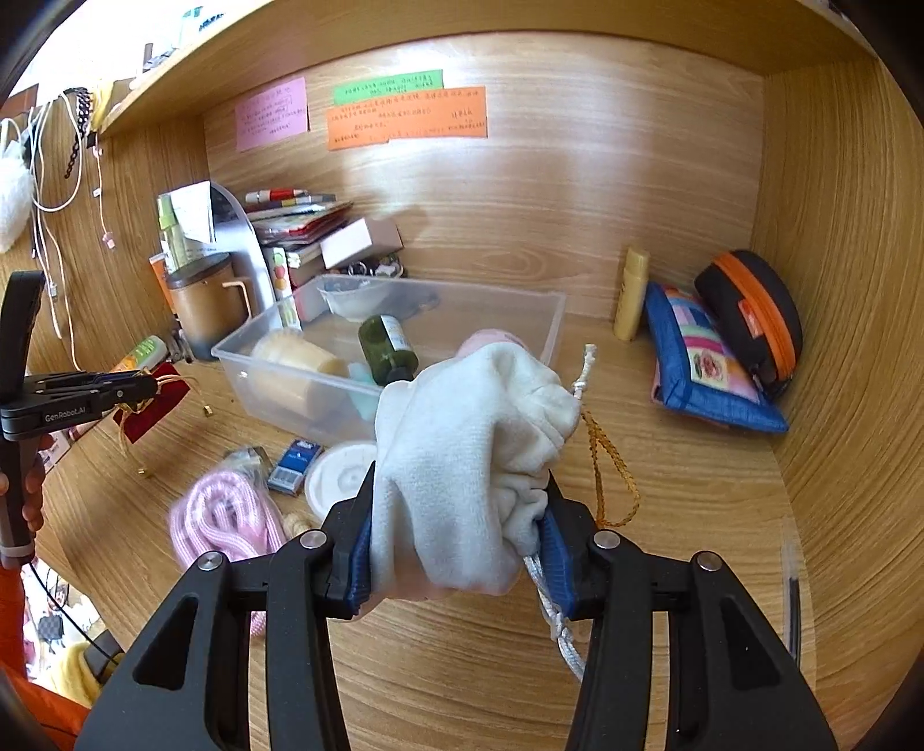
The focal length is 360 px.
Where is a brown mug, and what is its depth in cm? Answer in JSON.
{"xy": [209, 306], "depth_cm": 33.1}
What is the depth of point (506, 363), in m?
0.103
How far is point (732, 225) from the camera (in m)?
0.281
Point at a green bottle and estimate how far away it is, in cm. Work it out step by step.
Location: (392, 361)
Edges: (366, 358), (408, 342)
Apparent size = sqrt((408 - 366)^2 + (358 - 342)^2) = 45 px
Real size: about 3.8 cm
Distance from the camera = focal length * real size / apparent size = 360 * 3.8 / 45 = 30.4 cm
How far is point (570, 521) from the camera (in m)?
0.083
